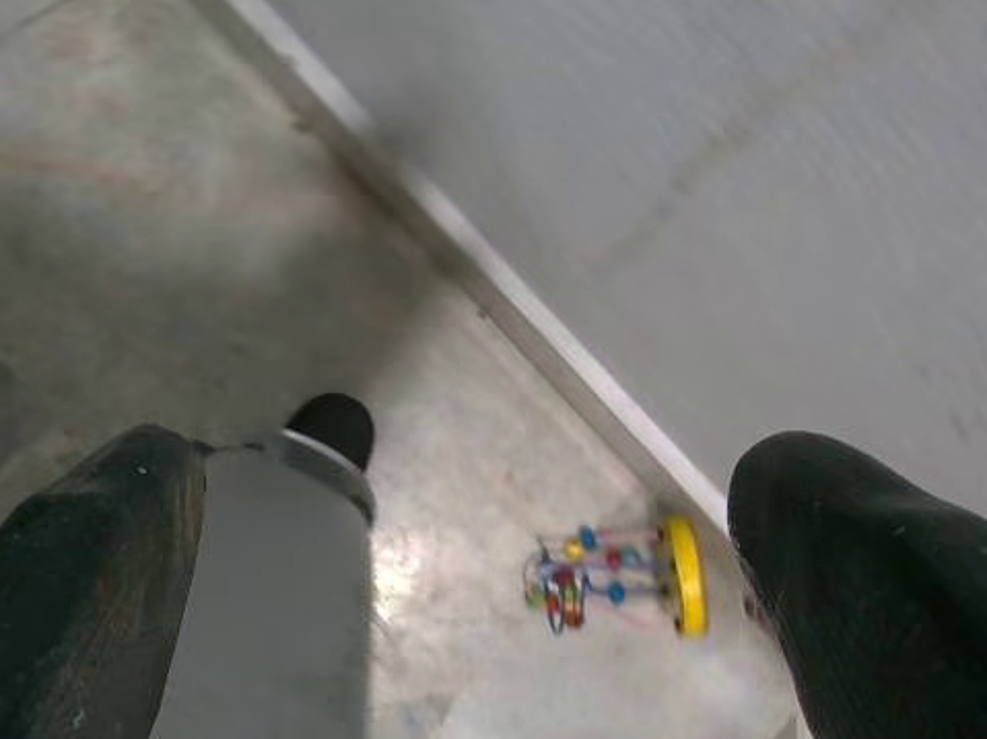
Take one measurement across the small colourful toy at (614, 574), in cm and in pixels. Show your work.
Actual size ≈ 13.7 cm
Edge pixels: (524, 574), (705, 574)
Size in pixels = 705 - 524 = 181 px
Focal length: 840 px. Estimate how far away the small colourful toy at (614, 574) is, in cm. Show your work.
Distance = focal length · actual size / size in pixels = 840 · 13.7 / 181 = 63.6 cm
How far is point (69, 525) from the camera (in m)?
0.07
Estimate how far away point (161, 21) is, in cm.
63.8
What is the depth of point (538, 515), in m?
0.65
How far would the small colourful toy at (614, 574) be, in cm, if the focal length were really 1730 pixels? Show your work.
Distance = focal length · actual size / size in pixels = 1730 · 13.7 / 181 = 130.9 cm
